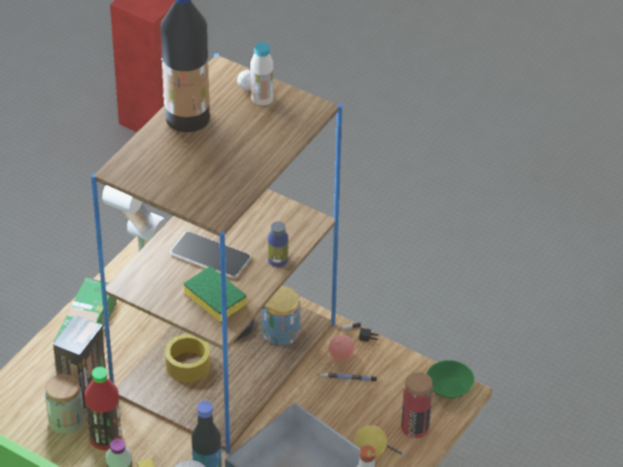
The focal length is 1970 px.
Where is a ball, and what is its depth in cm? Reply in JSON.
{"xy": [371, 438], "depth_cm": 404.9}
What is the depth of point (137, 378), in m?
4.221
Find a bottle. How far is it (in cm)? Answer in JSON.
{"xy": [262, 75], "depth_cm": 384.9}
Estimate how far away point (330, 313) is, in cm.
438.2
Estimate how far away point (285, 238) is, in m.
3.982
